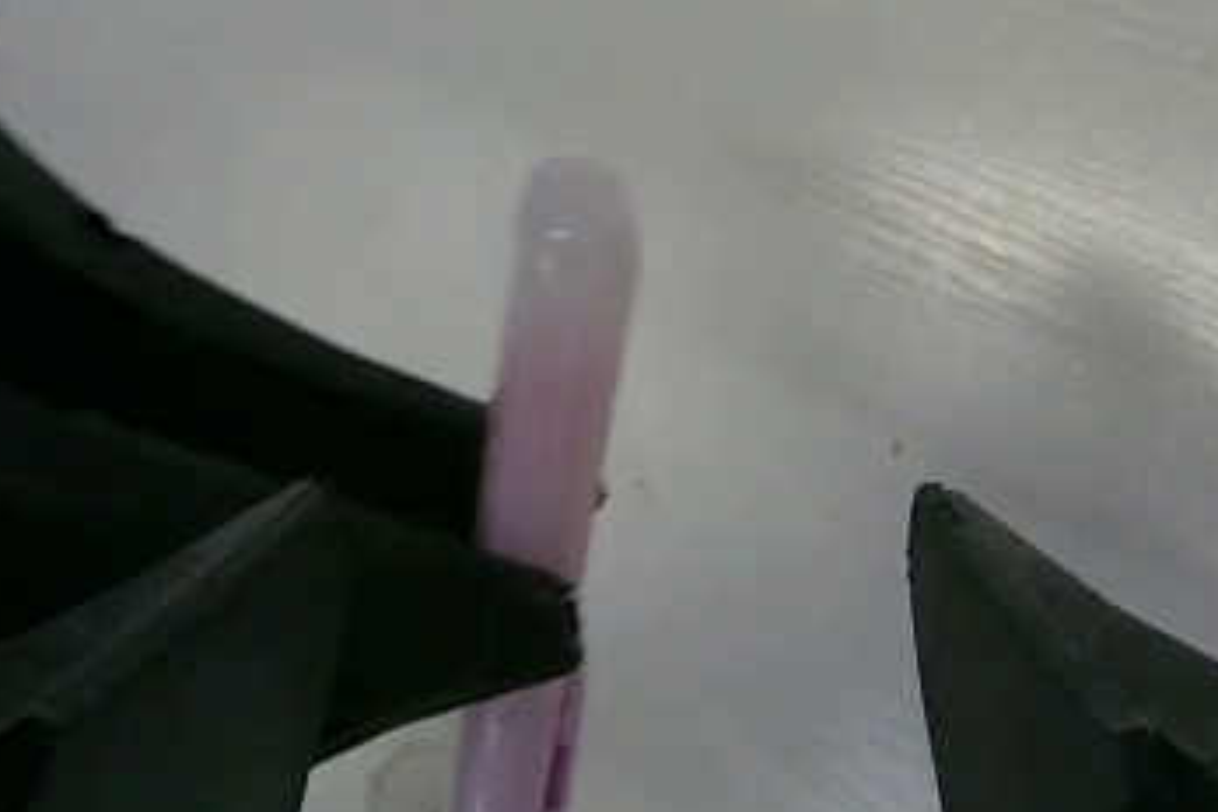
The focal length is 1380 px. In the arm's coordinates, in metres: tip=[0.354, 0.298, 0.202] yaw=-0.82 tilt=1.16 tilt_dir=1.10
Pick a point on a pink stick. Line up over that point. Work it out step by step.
Pink stick: at (561, 316)
Going straight down, the gripper lands at: (1172, 549)
Gap right in the image ≈ -0.011 m
Gap up in the image ≈ 0.024 m
Image right, in the arm's axes = (cos(yaw), sin(yaw)) = (cos(-0.82), sin(-0.82)) = (0.682, -0.731)
Image up, in the arm's axes = (-sin(yaw), cos(yaw)) = (0.731, 0.682)
Move = gap right × image right + gap up × image up = -0.011 × (0.682, -0.731) + 0.024 × (0.731, 0.682) = (0.010, 0.024) m
Target = tip + move = (0.354, 0.298) + (0.010, 0.024) = (0.364, 0.322) m
Distance to move = √(0.010² + 0.024²) = 0.026 m
Lined up before moving (within 0.02 m)? 0.026 ≥ 0.02, so no
